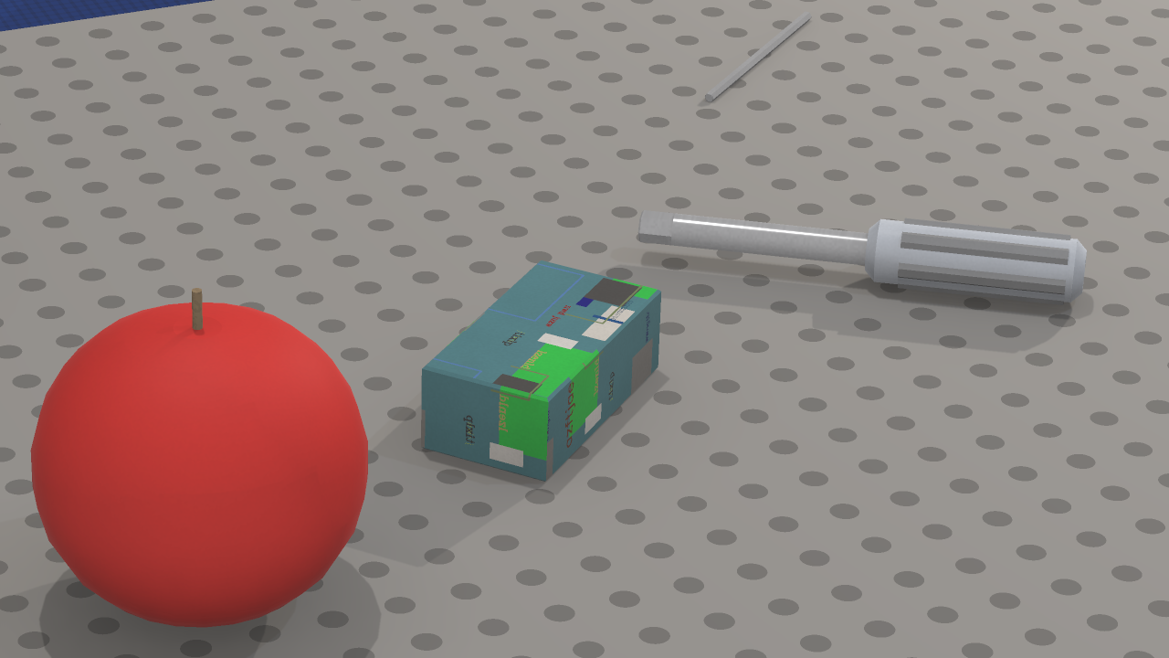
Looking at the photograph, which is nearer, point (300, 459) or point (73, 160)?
point (300, 459)

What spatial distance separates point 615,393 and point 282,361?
14.7 centimetres

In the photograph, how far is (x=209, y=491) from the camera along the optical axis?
2.990ft

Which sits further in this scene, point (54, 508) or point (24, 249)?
point (24, 249)

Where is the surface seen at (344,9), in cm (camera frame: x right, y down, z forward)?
(-8.0, -10.7, 129.1)

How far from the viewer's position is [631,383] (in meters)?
1.063

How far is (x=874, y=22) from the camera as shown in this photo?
4.245 ft

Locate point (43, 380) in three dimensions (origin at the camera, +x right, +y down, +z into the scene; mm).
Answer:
(-149, 14, 1063)

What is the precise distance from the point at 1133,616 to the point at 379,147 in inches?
12.95

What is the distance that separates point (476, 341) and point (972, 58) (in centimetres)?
29.6

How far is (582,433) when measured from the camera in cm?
103.8

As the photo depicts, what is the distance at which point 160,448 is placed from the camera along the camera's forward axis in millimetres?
911

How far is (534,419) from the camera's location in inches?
39.96

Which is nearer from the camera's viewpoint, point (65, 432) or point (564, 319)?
point (65, 432)

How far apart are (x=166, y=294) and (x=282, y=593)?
0.639 ft

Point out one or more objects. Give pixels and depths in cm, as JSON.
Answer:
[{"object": "screwdriver", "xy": [902, 252], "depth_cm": 111.5}]

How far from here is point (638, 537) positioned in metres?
1.000

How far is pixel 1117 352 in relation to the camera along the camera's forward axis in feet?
3.595
